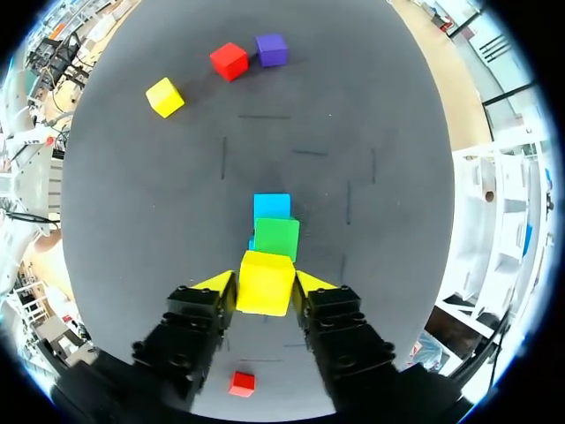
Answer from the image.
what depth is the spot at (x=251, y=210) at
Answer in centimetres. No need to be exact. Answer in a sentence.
The scene depth at the spot at (x=251, y=210) is 18 centimetres.
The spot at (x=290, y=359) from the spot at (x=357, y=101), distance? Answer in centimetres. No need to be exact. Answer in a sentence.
Measured in 3D, the distance from the spot at (x=290, y=359) to the spot at (x=357, y=101) is 34 centimetres.
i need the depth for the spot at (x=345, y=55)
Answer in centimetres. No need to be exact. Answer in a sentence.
In this image, the depth of the spot at (x=345, y=55) is roughly 18 centimetres.
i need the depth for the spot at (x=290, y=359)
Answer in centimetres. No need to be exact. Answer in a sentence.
The depth of the spot at (x=290, y=359) is 19 centimetres.
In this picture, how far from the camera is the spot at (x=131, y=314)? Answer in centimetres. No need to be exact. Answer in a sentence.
The spot at (x=131, y=314) has a depth from the camera of 18 centimetres.
